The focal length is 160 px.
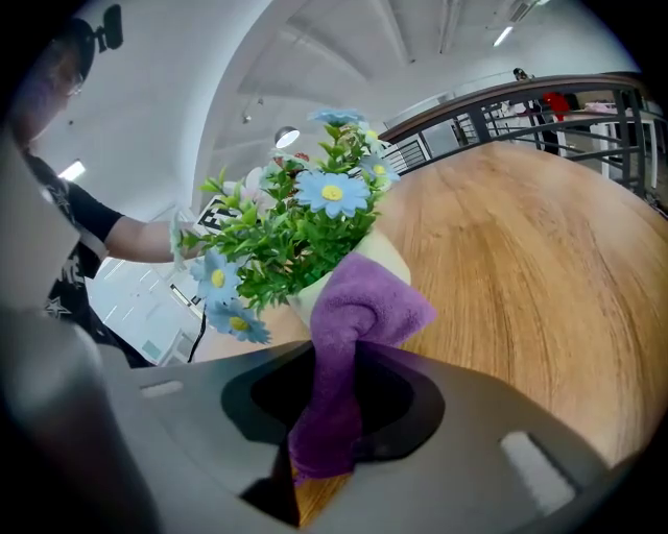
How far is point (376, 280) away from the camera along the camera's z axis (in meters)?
0.102

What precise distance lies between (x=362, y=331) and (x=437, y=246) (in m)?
0.152

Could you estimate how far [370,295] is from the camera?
0.323ft

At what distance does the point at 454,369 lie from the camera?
0.176ft

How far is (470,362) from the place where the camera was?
7.6 cm

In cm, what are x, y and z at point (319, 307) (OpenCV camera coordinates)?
(-1.1, 2.9, 10.2)

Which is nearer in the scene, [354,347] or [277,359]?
[277,359]

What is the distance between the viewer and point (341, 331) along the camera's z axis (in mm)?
95

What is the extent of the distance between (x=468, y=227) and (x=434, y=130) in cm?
584.1

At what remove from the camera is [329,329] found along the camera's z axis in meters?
0.095

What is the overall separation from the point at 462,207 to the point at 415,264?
14.3 cm

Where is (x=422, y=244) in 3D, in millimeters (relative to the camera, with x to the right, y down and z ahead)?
(118, -27, 201)

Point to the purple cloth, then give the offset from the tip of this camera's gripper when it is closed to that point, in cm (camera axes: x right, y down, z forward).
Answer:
[350,343], offset (1.5, -0.3, -1.4)

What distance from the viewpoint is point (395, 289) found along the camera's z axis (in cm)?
10.0

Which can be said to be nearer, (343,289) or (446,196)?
(343,289)

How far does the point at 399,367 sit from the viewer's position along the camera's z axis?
0.063 meters

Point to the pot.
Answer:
(383, 255)

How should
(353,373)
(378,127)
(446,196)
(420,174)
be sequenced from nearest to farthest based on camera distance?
(353,373)
(446,196)
(420,174)
(378,127)

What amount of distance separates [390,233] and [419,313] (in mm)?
215
